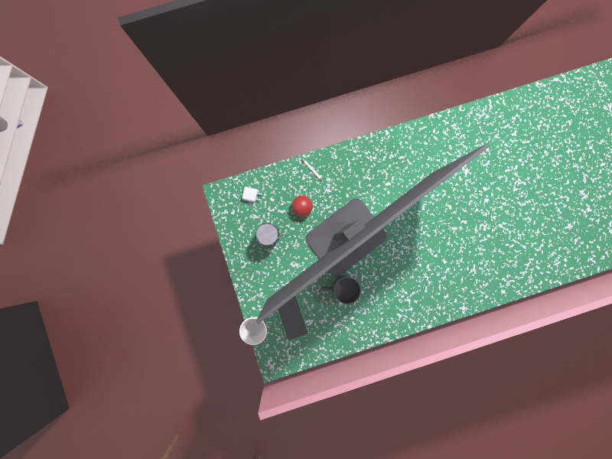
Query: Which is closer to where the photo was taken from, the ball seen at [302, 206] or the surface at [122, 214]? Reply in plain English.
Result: Between the ball seen at [302, 206] and the surface at [122, 214], the one that comes first in depth is the ball seen at [302, 206].
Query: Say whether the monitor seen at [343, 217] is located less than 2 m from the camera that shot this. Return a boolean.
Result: true
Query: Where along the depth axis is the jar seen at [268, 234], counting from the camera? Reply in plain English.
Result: The camera depth at the jar seen at [268, 234] is 1.32 m.
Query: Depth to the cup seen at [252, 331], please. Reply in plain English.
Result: The distance between the lens and the cup seen at [252, 331] is 1.41 m.
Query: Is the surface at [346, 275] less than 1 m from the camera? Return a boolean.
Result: false
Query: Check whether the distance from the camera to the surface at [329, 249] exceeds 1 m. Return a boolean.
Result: true
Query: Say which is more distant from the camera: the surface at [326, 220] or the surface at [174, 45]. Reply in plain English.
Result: Comparing how far the surface at [326, 220] and the surface at [174, 45] are from the camera, the farther is the surface at [326, 220].
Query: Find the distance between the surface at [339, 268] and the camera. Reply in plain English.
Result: Seen from the camera, the surface at [339, 268] lies at a depth of 1.42 m.
